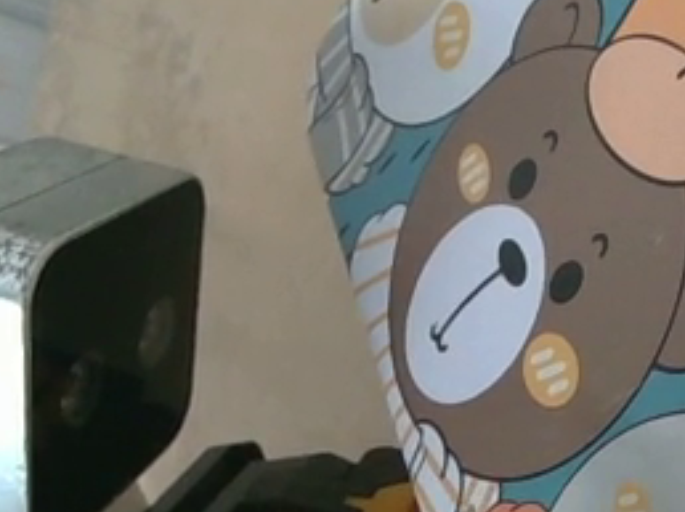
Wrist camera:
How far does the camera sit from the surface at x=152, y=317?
142 mm
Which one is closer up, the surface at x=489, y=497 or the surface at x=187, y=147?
the surface at x=489, y=497
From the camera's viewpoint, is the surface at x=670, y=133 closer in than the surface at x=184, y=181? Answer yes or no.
yes
